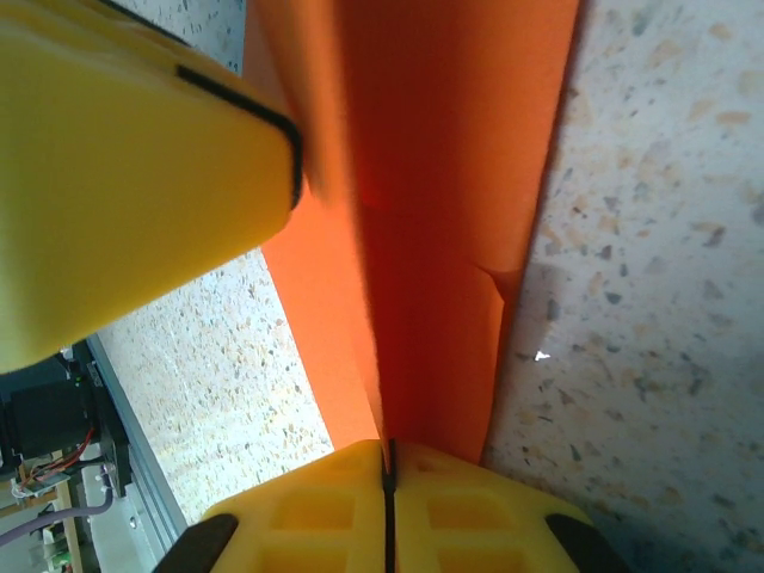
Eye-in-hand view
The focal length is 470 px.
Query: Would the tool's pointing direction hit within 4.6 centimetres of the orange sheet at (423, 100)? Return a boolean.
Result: false
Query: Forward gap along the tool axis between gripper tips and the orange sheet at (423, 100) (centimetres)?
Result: about 1.1 centimetres
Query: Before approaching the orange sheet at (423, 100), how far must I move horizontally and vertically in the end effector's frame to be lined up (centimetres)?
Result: right 0.5 centimetres, then up 6.7 centimetres
